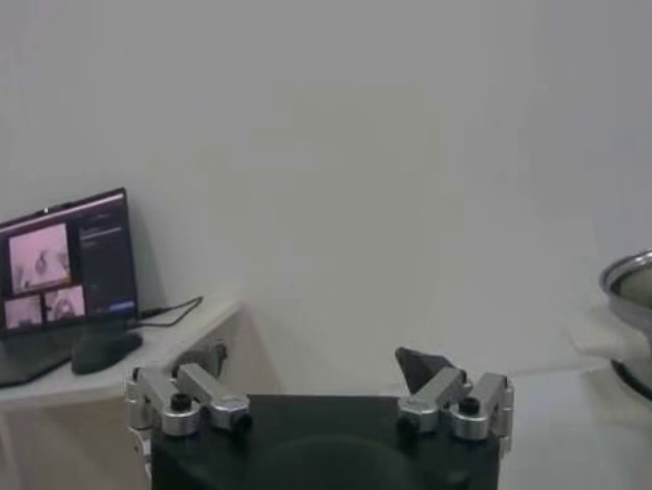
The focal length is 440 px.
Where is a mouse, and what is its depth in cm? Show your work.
Location: (105, 350)
Edge pixels: (71, 359), (142, 341)
Span in pixels = sqrt((142 - 71)^2 + (359 - 341)^2) = 73 px
Real span ≈ 9.6 cm
Distance from the camera = focal length * real span / span in pixels = 440 * 9.6 / 73 = 57.9 cm
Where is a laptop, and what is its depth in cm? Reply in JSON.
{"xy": [61, 260], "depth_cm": 88.3}
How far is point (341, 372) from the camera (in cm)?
78.2
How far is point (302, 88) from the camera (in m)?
0.740
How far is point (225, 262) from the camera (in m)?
0.821
